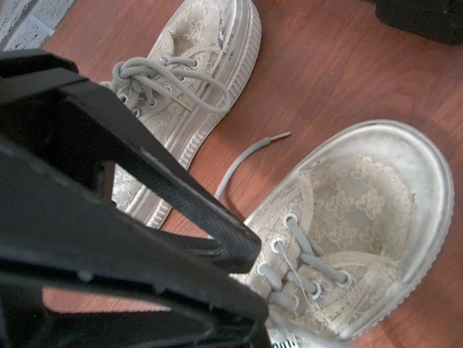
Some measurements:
[request] How wide is the foreground shoe located at (x=350, y=225), for grasping purposes, in centimeters?
[reply] About 11.8cm.
[request] What distance separates the black case located at (x=440, y=2) from the camera, in centimeters?
[reply] About 15.3cm.
